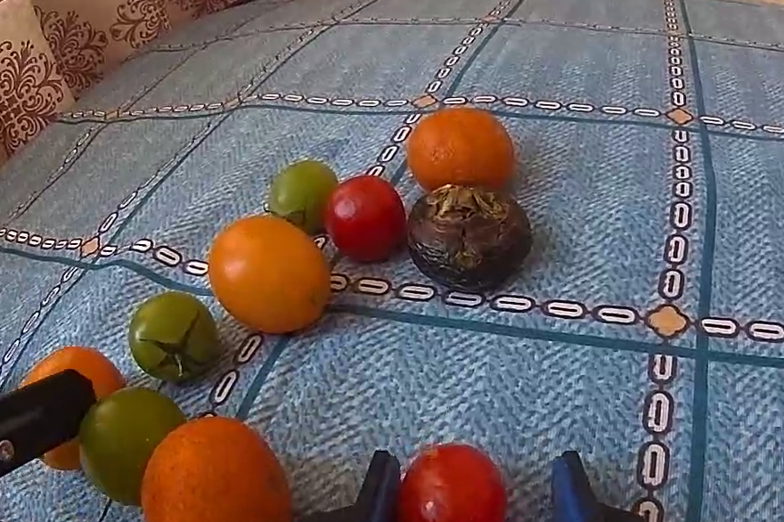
Confirm or deny: the dark brown fruit is wider than 0.8 inches.
=> yes
Tell me which of the green tomato seen at 123,429 and the blue patterned cloth is more distant from the lens.
=> blue patterned cloth
How far apart, point to point, are the dark brown fruit seen at 469,236 and the blue patterned cloth seen at 777,308? [inches]
=> 3.9
